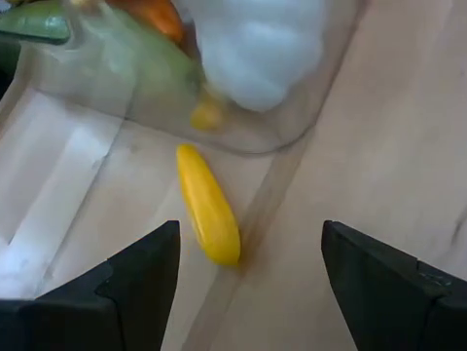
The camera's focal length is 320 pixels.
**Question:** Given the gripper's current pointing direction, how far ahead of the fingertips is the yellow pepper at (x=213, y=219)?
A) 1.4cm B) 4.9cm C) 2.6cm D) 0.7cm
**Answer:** C

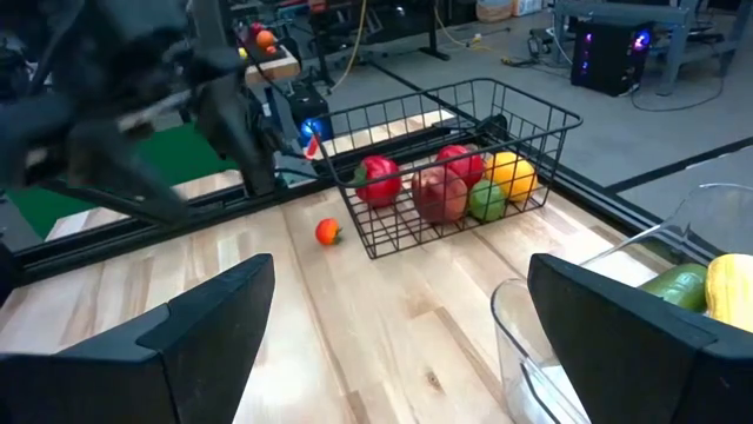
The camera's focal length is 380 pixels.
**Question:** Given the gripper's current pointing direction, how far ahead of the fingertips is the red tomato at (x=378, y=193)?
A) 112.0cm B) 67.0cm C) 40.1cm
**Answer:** C

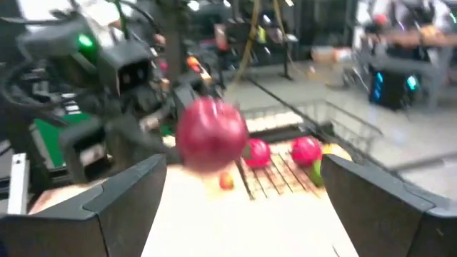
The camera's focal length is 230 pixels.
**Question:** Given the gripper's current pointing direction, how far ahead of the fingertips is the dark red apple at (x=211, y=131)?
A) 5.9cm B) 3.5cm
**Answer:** A

